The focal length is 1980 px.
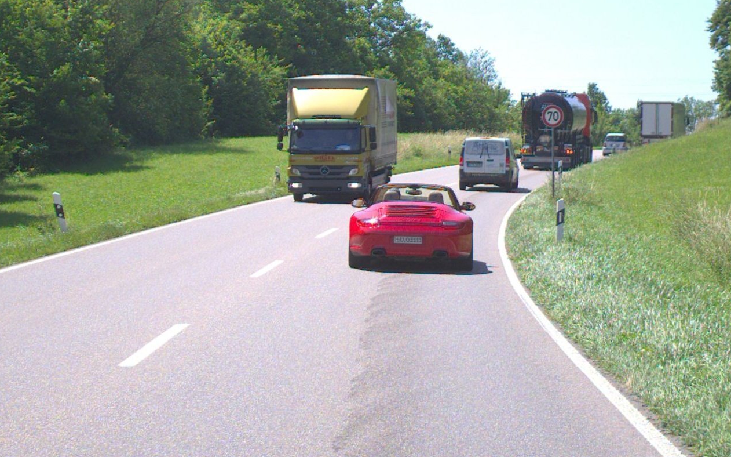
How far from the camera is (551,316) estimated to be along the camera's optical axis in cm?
2120

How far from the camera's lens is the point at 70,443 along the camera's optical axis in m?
11.1

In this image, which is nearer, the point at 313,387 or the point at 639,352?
the point at 313,387

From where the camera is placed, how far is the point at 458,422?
1222 cm

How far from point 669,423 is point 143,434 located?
3.27 metres

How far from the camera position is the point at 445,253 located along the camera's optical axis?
1098 inches

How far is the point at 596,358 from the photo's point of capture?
54.5 feet

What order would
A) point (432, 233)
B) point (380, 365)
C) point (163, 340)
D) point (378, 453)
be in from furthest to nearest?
point (432, 233), point (163, 340), point (380, 365), point (378, 453)

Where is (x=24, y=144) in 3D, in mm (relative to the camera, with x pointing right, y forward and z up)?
(-13605, 79230, 3310)

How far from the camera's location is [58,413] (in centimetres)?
1252

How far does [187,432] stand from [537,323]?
9.12 m

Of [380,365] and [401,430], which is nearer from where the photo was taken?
[401,430]

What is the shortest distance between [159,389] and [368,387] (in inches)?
58.8

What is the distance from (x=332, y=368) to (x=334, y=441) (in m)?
4.15

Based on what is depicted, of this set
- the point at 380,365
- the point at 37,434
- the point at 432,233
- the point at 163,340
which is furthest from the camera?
the point at 432,233

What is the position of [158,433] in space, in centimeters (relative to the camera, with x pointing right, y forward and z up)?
(-121, 1161, -119)

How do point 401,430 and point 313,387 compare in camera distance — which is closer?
point 401,430

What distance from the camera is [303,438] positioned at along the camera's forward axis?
1140 centimetres

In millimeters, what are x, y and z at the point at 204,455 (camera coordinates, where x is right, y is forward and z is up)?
(-871, 10760, -1219)

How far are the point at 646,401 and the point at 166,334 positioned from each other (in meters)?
6.09

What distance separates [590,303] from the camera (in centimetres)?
2089

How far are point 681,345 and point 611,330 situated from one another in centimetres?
225

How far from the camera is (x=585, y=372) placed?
15.5m
